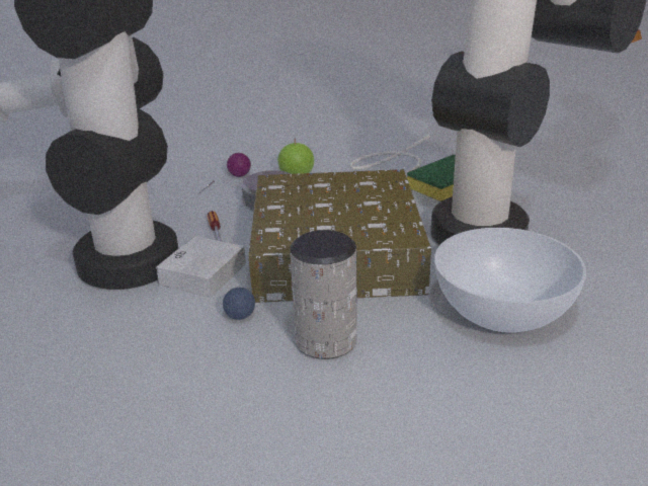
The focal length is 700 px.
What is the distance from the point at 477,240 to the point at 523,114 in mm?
157

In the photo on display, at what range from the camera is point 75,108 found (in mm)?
772

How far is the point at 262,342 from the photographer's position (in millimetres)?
753

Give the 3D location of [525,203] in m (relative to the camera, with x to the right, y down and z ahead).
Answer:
(0.299, -0.059, 1.032)

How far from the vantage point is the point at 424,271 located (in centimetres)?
80.8

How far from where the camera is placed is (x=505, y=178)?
2.863 ft

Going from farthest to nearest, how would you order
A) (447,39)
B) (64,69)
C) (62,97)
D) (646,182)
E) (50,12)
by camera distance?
(447,39) > (646,182) > (62,97) > (64,69) > (50,12)

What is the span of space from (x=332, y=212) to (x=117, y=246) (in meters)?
0.268

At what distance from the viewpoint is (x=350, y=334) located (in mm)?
720

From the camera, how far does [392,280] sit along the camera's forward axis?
81.2cm

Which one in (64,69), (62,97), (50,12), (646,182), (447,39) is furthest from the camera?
(447,39)

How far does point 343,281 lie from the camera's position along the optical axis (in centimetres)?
68.1

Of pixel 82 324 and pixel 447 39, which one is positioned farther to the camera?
pixel 447 39

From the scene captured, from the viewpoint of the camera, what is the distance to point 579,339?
74.1cm

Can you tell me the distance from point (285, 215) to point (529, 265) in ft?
0.990

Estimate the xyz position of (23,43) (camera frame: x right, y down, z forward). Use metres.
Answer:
(-0.889, -0.592, 2.062)

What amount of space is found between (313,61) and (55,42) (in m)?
1.121

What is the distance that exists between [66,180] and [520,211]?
0.576 meters

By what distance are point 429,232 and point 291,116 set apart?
547mm

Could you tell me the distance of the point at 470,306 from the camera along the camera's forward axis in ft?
2.345

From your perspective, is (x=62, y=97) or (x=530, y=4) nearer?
(x=530, y=4)

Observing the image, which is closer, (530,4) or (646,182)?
(530,4)

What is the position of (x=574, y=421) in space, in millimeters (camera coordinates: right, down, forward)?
(229, 163, 636)
